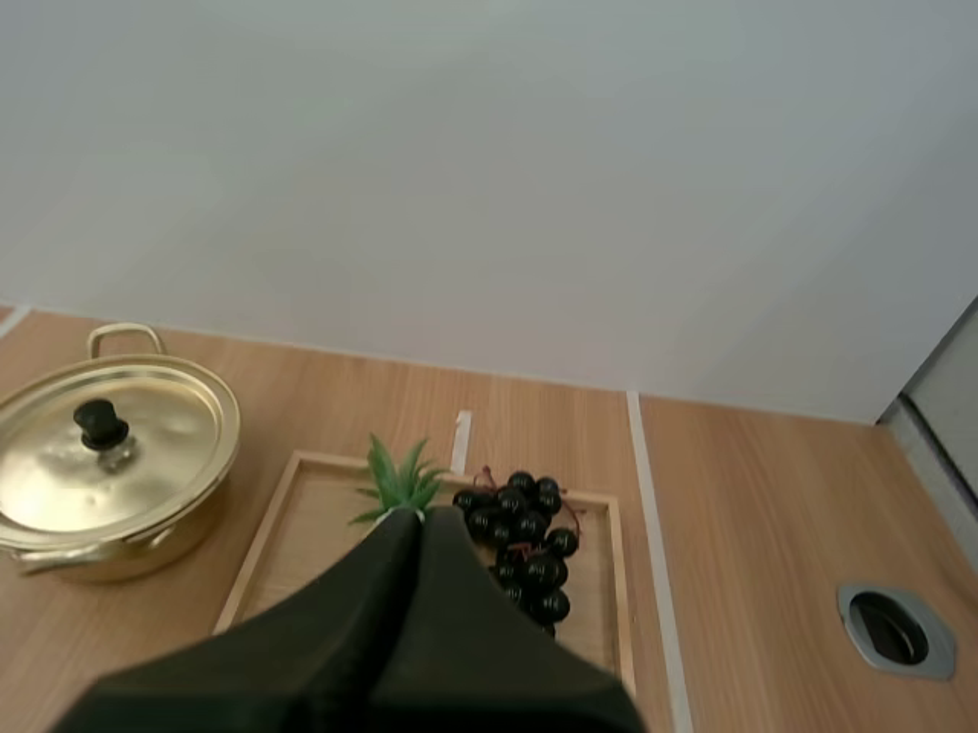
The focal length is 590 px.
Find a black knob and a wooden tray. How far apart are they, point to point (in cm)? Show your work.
Black knob: pixel (103, 431), depth ~ 37.6 cm
Wooden tray: pixel (303, 535), depth ~ 43.0 cm
Difference in the image plane ~ 13.8 cm
Depth difference = 43.0 - 37.6 = 5.4 cm
Straight-line distance = sqrt(difference in the image plane**2 + depth difference**2) = sqrt(13.8**2 + 5.4**2) = 14.8 cm
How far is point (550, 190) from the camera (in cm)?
46.5
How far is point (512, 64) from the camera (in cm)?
40.4
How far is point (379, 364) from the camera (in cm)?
58.8
